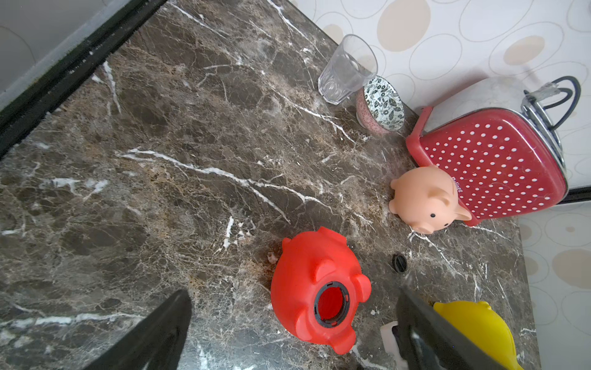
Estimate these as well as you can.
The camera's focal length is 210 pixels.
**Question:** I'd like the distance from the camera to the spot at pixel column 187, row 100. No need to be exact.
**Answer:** 30 cm.

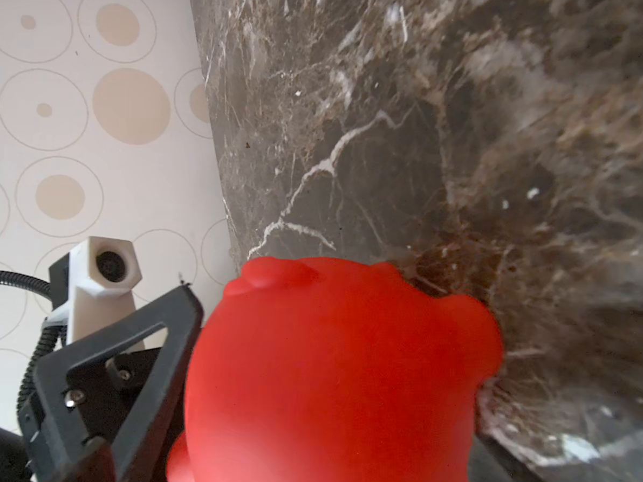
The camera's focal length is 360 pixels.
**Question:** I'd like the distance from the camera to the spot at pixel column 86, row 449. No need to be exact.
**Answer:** 8 cm.

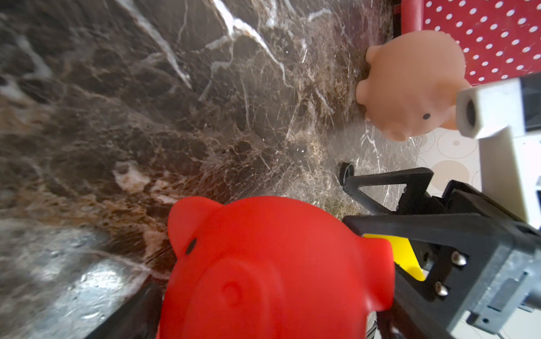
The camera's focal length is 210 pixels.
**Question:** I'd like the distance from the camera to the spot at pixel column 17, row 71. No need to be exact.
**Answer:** 7 cm.

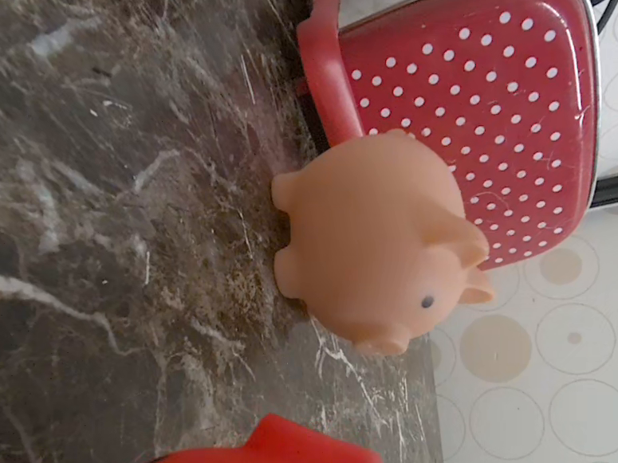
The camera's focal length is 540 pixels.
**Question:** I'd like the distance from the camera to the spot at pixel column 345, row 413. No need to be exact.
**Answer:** 39 cm.

